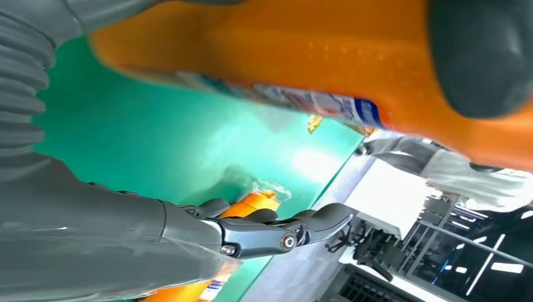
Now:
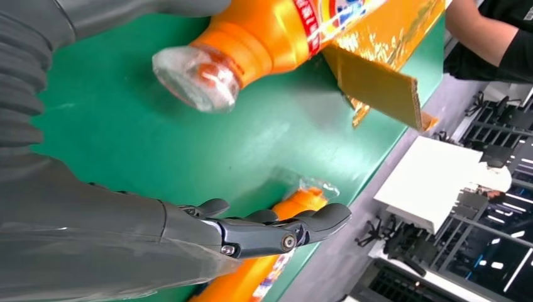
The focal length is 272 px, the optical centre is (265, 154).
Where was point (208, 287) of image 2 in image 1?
hidden
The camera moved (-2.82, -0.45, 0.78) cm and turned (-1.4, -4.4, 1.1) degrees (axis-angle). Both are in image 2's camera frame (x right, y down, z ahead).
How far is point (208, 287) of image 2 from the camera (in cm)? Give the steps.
Same point in image 1: hidden, so can't triangulate
Depth ≈ 27.5 cm
